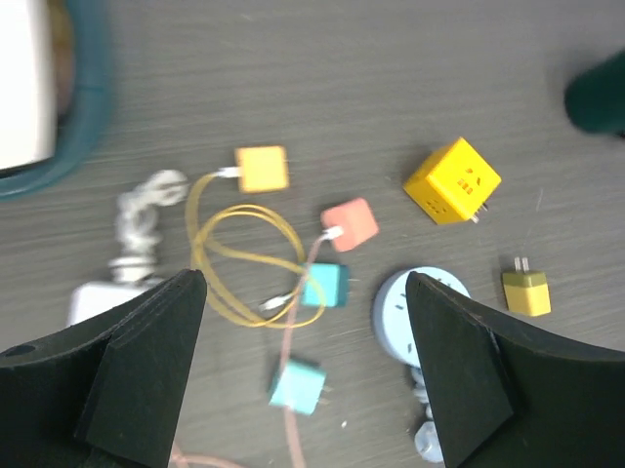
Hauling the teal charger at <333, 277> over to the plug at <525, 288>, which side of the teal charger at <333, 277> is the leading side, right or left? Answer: right
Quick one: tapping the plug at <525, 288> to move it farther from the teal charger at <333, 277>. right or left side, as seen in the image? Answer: left
